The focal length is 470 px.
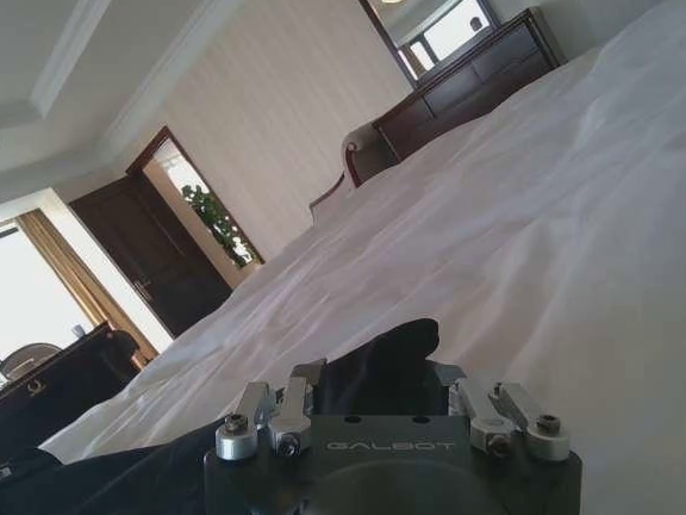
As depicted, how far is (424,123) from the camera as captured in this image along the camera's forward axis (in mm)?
3056

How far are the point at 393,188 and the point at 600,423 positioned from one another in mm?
854

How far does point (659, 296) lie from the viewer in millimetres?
174

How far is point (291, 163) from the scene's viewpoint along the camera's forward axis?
423.2 cm

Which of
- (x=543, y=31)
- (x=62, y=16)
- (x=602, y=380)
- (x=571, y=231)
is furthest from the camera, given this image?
(x=62, y=16)

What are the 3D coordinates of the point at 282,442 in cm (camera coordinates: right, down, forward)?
(-1.6, 4.9, 12.2)

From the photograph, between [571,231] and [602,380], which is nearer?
[602,380]

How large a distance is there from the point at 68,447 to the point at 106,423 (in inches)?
2.14

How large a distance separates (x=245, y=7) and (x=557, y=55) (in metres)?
2.444

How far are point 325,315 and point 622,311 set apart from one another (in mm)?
306

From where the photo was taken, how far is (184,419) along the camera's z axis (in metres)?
0.458

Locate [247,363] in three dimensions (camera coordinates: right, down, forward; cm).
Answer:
(-10.0, 11.0, 48.6)

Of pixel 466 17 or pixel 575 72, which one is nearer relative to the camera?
pixel 575 72

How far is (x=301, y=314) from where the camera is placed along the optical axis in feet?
1.726

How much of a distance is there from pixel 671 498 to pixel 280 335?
410 millimetres

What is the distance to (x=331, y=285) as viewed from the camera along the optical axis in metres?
0.549

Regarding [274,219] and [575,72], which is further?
[274,219]

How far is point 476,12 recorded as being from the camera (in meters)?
3.052

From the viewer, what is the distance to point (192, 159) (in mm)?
4723

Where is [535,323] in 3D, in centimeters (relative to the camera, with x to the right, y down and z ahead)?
(9.4, 3.2, 22.4)

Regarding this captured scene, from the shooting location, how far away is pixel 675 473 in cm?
11.8

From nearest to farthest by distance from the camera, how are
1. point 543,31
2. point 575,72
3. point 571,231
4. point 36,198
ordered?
point 571,231
point 575,72
point 543,31
point 36,198

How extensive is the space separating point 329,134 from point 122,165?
8.495 feet
